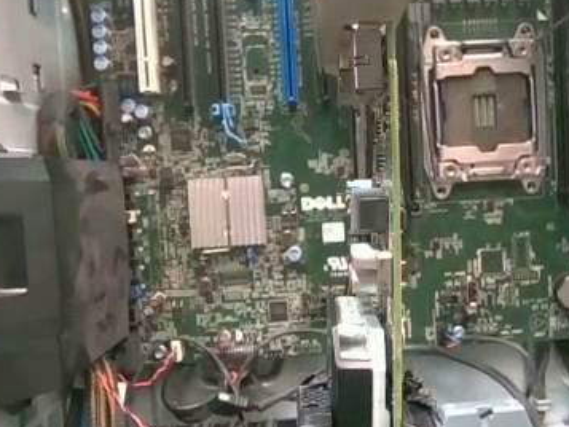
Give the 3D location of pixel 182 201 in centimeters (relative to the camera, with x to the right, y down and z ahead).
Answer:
(-6.0, -0.7, 38.2)

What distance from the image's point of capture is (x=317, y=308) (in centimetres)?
38.3

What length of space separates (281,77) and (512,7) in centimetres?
14.5

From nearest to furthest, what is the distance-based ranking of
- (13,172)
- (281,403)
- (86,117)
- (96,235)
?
(13,172) < (96,235) < (86,117) < (281,403)

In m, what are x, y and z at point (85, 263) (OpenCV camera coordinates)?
(-0.092, 0.023, 0.300)

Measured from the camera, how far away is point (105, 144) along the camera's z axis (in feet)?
1.172

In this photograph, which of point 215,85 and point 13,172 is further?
point 215,85

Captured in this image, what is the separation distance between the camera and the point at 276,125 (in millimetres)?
377

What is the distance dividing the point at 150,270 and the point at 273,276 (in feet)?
0.242

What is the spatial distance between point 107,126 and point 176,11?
7.9 centimetres

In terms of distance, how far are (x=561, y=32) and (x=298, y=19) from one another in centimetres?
15.9

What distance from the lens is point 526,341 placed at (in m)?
0.390

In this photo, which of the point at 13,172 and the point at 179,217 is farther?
the point at 179,217

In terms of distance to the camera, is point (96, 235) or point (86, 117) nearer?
point (96, 235)

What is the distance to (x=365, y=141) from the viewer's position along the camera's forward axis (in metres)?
0.373

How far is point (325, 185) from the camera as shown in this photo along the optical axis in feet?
1.242

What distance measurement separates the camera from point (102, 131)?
1.172 ft

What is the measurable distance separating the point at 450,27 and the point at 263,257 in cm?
17.7

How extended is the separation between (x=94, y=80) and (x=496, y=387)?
0.312 m

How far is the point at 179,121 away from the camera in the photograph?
1.244ft

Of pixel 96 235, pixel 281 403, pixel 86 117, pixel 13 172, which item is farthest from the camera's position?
pixel 281 403

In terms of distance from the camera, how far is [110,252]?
333mm

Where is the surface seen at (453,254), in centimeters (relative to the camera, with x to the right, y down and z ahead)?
(10.4, 2.5, 37.8)
